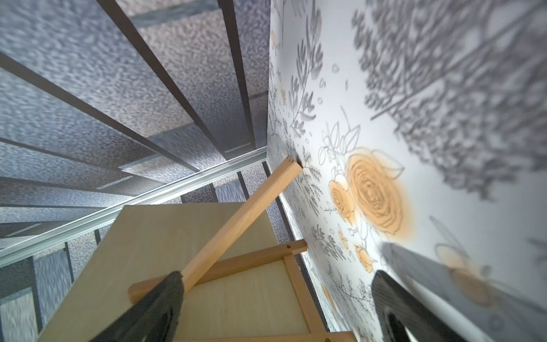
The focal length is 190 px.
- What's the distance between the surface at (133, 273) and the surface at (151, 183)?
A. 91.0 centimeters B. 14.9 centimeters C. 27.2 centimeters D. 49.8 centimeters
- C
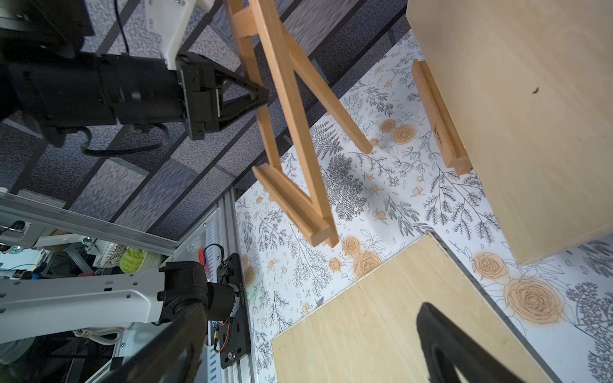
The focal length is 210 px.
- What's the distance between the surface at (296, 244) and the surface at (316, 15)?
A. 24.1 centimeters B. 44.5 centimeters C. 7.1 centimeters D. 13.1 centimeters
- B
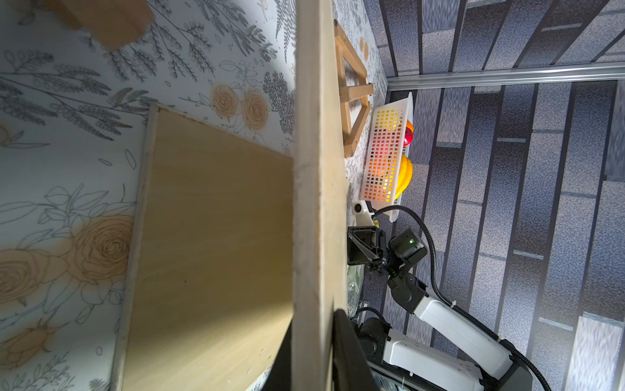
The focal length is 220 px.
- What's the distance between the surface at (180, 39) and the surface at (371, 98)?
A. 91.2 centimeters B. 58.0 centimeters
- B
